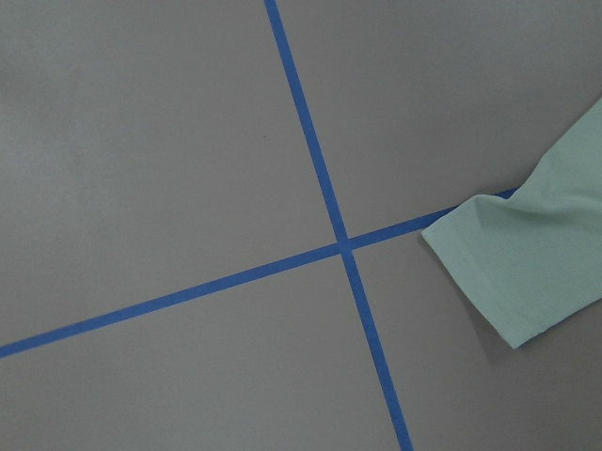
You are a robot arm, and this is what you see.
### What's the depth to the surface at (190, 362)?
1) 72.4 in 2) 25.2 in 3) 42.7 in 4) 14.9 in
4)

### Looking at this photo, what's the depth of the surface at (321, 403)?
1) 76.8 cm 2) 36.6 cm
2)

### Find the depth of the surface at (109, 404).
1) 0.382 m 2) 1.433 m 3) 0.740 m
1)

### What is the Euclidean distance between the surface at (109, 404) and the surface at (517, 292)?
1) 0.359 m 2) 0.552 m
1)

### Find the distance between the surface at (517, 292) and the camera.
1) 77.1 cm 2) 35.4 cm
2)

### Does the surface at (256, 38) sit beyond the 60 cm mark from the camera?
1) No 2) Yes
1)

